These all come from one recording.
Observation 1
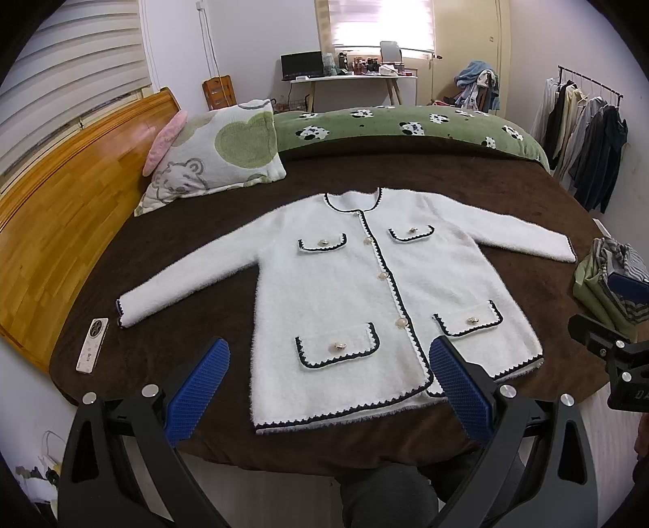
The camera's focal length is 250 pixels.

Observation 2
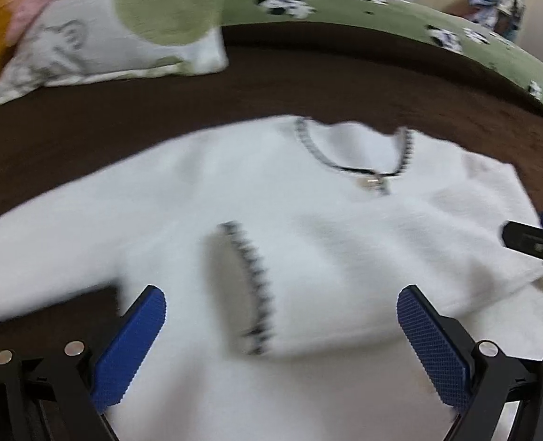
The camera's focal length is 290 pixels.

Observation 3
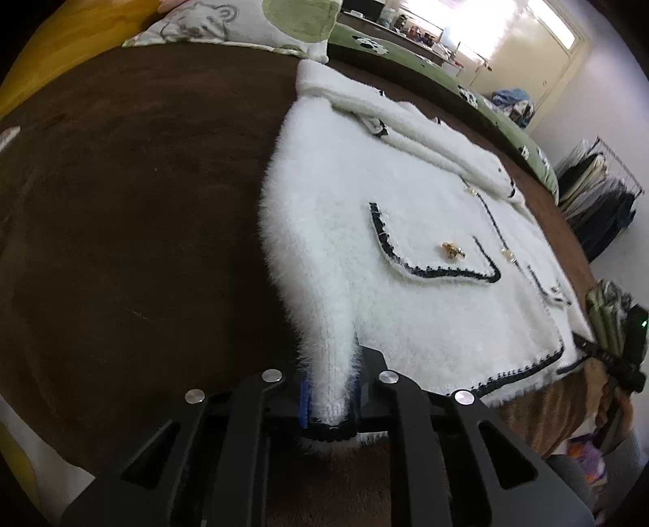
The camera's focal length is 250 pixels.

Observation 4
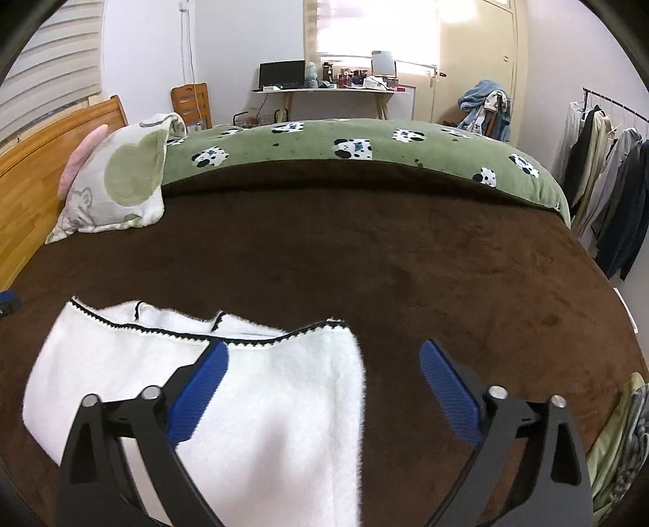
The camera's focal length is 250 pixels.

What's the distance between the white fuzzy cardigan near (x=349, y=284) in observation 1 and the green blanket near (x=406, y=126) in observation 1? Approx. 74.5 centimetres
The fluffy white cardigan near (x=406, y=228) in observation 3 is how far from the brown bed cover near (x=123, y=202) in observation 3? Approx. 19.8 centimetres
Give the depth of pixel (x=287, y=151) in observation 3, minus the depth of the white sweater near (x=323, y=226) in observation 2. -9.7 centimetres
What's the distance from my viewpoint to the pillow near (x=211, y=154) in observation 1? Approx. 77.7 centimetres
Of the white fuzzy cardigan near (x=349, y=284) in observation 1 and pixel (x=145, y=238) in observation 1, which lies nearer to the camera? The white fuzzy cardigan near (x=349, y=284) in observation 1
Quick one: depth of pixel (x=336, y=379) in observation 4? Approx. 24.5 centimetres
